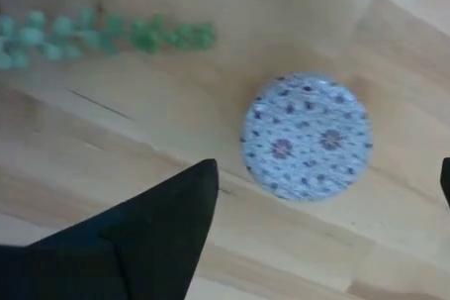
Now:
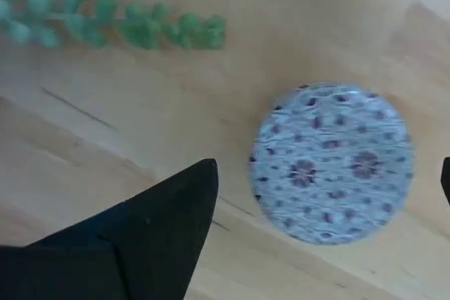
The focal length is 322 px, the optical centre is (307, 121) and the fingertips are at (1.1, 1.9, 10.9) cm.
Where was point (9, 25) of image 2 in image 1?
[43, 48]
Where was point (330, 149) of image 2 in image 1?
[302, 129]
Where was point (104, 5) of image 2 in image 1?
[113, 22]
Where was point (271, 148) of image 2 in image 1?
[256, 130]
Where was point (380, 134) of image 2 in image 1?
[341, 114]
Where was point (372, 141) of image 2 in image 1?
[335, 120]
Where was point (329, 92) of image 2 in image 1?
[299, 84]
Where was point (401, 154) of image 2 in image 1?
[359, 129]
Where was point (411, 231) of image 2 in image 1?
[378, 187]
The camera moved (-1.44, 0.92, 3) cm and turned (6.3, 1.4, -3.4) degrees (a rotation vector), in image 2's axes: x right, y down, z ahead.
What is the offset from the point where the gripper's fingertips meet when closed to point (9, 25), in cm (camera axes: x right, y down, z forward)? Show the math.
In image 1: (43, 48)
Lens distortion: small
With the camera's turn undone = (43, 48) rotated by (-6.3, -1.4, 3.4) degrees = (39, 68)
Shift in y = 68 - 25 = 43 px
Pixels from centre = 68 - 121 = -53 px
Depth = (focal length · move down - pixels from centre · move ahead) / shift = (322 · 0.92 - (-53) · 3) / 43 = (296.24 - (-159)) / 43 = 455.24 / 43 = 10.6 cm
Right of the camera = (x - centre x) · depth / focal length = (9 - 307) · 10.6 / 322 = -9.8 cm
Down from the camera = (y - centre y) · depth / focal length = (25 - 121) · 10.6 / 322 = -3.2 cm
From the fingertips = (right, down, depth) - fingertips = (-9.8, -3.2, 10.6) - (1.1, 1.9, 10.9) = (-10.9, -5.1, -0.3) cm
Would closing now pinch that exact spot? no
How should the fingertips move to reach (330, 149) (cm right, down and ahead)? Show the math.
In image 1: (302, 129)
Lens distortion: small
With the camera's turn undone = (302, 129) rotated by (-6.3, -1.4, 3.4) degrees = (293, 164)
Shift in x = 293 - 330 = -37 px
Pixels from centre = 293 - 307 = -14 px
Depth = (focal length · move right - pixels from centre · move ahead) / shift = (322 · (-1.44) - (-14) · 3) / (-37) = (-463.68 - (-42)) / (-37) = -421.68 / (-37) = 11.4 cm
Right of the camera = (x - centre x) · depth / focal length = (330 - 307) · 11.4 / 322 = 0.8 cm
Down from the camera = (y - centre y) · depth / focal length = (149 - 121) · 11.4 / 322 = 1.0 cm
From the fingertips = (right, down, depth) - fingertips = (0.8, 1.0, 11.4) - (1.1, 1.9, 10.9) = (-0.3, -0.9, 0.5) cm
Would closing now pinch that exact spot? maybe
